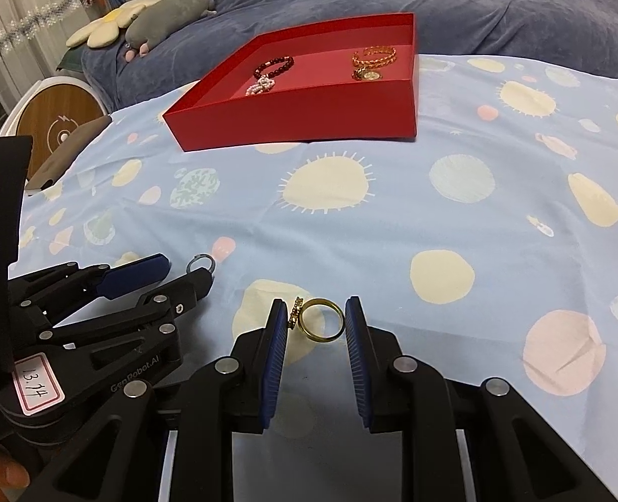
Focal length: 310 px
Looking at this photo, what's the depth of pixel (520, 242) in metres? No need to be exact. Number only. 0.15
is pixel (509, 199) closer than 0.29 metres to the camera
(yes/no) yes
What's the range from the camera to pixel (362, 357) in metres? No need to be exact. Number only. 0.09
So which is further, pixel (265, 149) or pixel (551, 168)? pixel (265, 149)
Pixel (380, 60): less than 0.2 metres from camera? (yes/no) no
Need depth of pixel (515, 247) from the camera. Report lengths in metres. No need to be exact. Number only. 0.15
